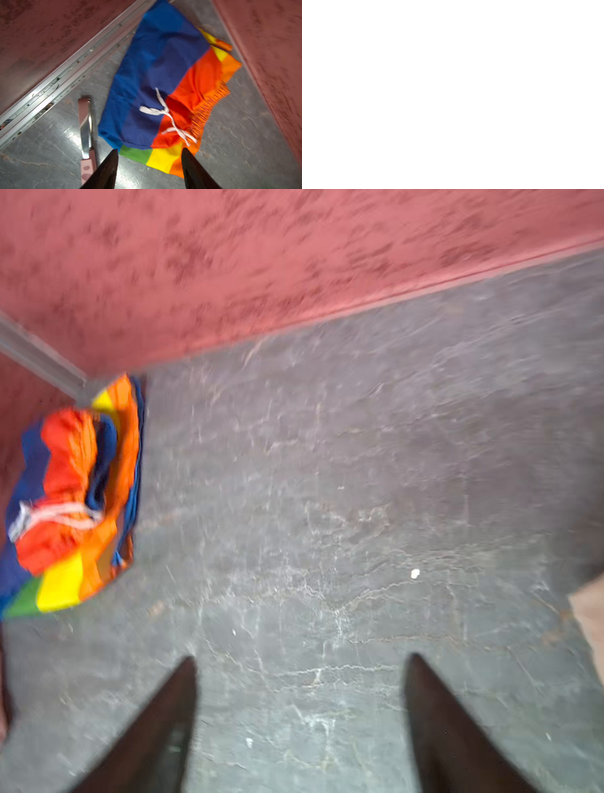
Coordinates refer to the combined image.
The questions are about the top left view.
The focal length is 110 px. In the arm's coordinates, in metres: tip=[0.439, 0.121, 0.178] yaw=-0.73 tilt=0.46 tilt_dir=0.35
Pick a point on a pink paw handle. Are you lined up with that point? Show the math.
Pink paw handle: pixel (87, 168)
Where the gripper would land: (135, 118)
Gap right in the image ≈ -0.095 m
Gap up in the image ≈ -0.098 m
Image right, in the arm's axes = (cos(yaw), sin(yaw)) = (cos(-0.73), sin(-0.73)) = (0.745, -0.667)
Image up, in the arm's axes = (-sin(yaw), cos(yaw)) = (0.667, 0.745)
Move = gap right · image right + gap up · image up = -0.095 · (0.745, -0.667) + (-0.098) · (0.667, 0.745) = (-0.136, -0.010) m
Goal = tip + move = (0.439, 0.121) + (-0.136, -0.010) = (0.303, 0.111) m
Length of the move = √((-0.136)² + (-0.010)²) = 0.136 m
Lined up (within 0.02 m)? 0.136 ≥ 0.02, so no
